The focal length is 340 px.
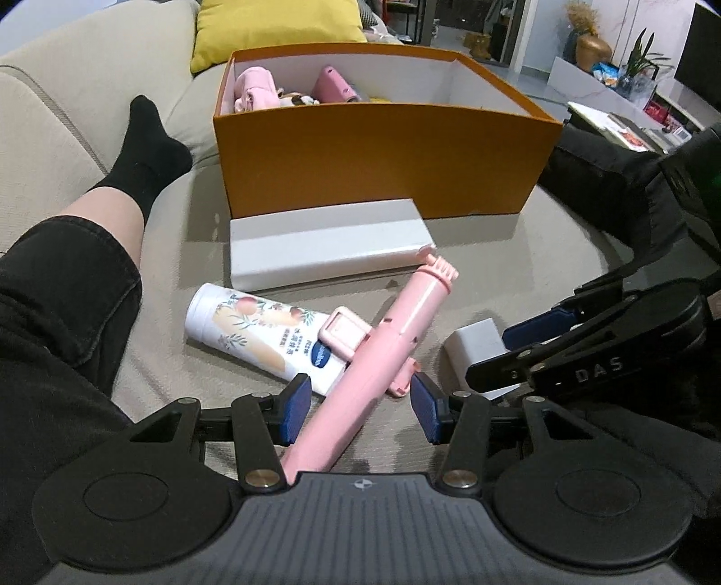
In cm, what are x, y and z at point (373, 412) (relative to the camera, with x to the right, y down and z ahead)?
(0.7, 7.3, 21.3)

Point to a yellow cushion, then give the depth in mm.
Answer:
(279, 28), 593 mm

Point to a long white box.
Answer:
(324, 243)

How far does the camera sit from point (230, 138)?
190 millimetres

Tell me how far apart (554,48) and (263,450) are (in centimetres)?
331.6

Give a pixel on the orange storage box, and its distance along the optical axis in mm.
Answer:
(382, 153), 234 mm

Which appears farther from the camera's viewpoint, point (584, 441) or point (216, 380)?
point (216, 380)

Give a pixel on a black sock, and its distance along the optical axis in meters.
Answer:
(144, 145), 0.331 meters

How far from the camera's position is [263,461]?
0.215 feet

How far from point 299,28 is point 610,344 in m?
0.870

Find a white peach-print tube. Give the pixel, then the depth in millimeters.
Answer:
[243,328], 207 millimeters

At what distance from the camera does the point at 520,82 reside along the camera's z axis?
1996 mm

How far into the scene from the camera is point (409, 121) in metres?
0.213

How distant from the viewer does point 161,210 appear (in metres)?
0.310

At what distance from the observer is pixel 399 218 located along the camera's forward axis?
0.264 metres

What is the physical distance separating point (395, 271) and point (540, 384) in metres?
0.160

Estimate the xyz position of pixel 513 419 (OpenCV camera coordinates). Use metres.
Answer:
(0.044, 0.034, 0.087)

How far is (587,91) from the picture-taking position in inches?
68.21

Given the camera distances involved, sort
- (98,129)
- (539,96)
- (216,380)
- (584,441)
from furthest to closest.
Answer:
(539,96) > (98,129) > (216,380) > (584,441)

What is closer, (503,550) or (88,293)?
(503,550)

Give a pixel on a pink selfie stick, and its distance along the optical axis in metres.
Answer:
(382, 324), 0.212 metres

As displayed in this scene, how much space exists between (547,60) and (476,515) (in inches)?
130.39

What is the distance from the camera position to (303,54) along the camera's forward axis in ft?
1.028
